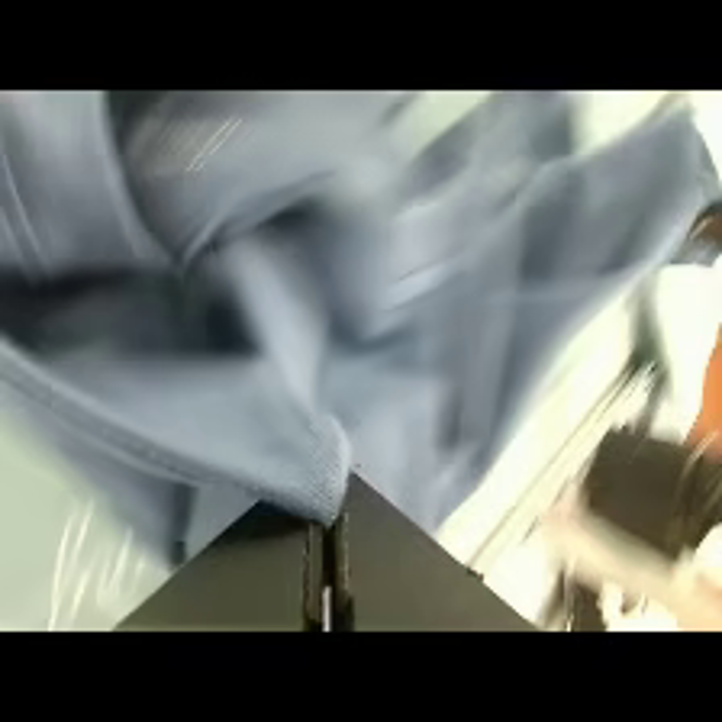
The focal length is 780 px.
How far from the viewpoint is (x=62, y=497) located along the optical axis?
27.9 cm

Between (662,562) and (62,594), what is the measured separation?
1.540 feet

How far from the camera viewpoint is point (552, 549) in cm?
61.5

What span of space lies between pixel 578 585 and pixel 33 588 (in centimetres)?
49.7

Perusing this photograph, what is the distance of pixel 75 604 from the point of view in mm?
288

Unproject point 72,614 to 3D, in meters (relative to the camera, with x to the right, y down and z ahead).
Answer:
(-0.098, 0.090, 0.288)

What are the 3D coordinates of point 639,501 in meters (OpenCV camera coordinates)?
(0.242, 0.102, 0.617)

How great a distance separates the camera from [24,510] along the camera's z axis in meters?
0.269

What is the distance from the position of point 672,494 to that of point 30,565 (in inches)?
19.63

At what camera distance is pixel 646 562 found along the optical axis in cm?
59.7

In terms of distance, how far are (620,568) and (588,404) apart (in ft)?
0.430

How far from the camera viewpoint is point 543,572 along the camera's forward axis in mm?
609

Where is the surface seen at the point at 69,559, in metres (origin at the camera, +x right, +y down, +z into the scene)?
(-0.098, 0.068, 0.284)

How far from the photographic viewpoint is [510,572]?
0.567 m

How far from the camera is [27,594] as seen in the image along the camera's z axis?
10.80 inches

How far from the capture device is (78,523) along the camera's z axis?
28.5cm

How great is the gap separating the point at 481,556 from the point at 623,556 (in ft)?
0.490

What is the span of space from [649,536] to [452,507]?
0.207 meters
